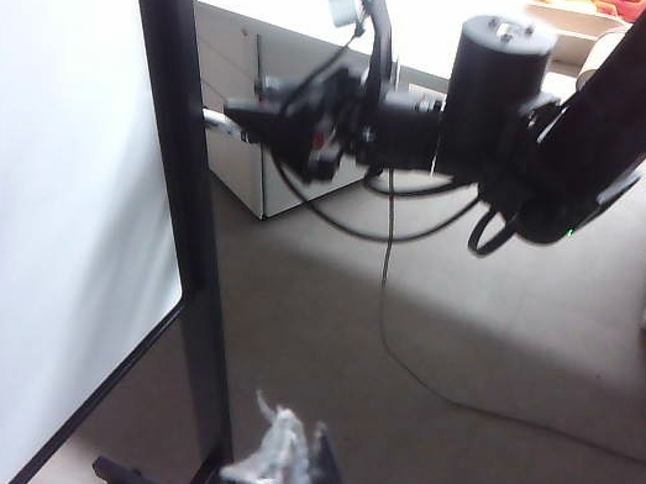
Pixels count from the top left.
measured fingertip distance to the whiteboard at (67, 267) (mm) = 345
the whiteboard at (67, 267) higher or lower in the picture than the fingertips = higher
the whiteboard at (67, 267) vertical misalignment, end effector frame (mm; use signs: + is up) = -133
